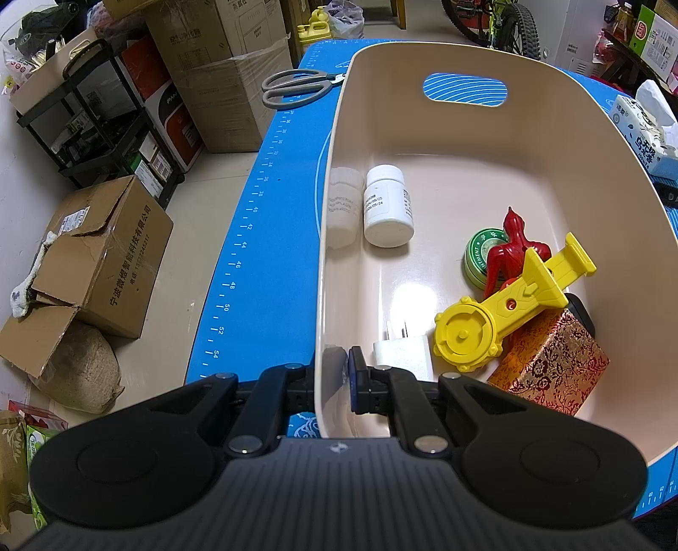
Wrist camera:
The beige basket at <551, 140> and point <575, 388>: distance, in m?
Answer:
approx 0.23m
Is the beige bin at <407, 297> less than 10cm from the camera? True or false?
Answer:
false
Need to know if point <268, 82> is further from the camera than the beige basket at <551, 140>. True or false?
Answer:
true
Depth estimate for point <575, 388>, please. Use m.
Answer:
Maybe 0.14m.
